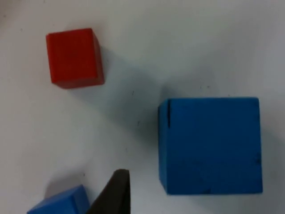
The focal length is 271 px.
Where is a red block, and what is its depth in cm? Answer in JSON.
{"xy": [73, 55], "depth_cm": 16.7}
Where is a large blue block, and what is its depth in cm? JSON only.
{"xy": [209, 144], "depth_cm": 14.2}
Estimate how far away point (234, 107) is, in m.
0.145
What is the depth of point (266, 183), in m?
0.195
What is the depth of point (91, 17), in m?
0.199
